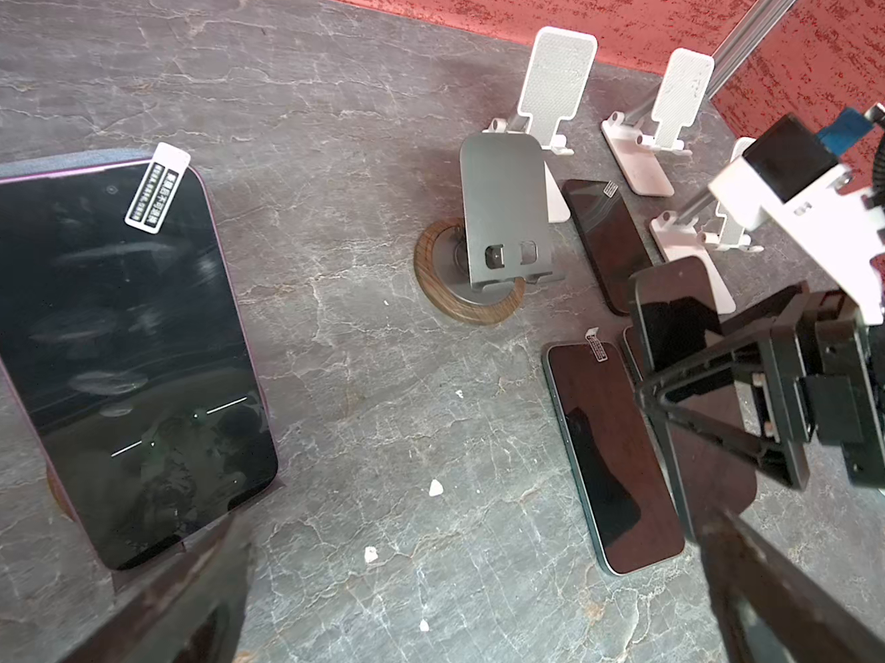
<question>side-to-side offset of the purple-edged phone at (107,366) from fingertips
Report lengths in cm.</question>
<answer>Left 13.2 cm</answer>
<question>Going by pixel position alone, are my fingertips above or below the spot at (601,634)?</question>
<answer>Above</answer>
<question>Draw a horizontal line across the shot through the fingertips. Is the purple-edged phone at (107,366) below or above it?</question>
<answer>Above</answer>
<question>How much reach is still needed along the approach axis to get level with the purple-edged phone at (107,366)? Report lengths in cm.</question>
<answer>7.2 cm</answer>
